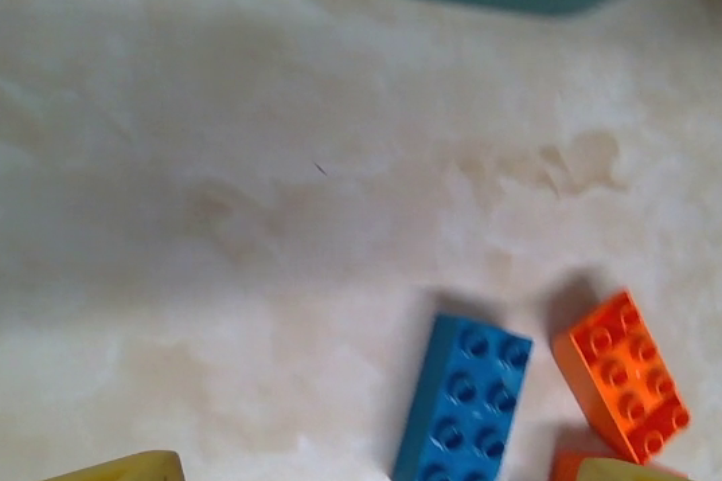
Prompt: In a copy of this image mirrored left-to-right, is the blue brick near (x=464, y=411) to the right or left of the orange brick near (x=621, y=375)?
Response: right

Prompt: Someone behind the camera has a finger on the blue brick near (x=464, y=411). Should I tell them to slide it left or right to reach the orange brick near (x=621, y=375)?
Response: right

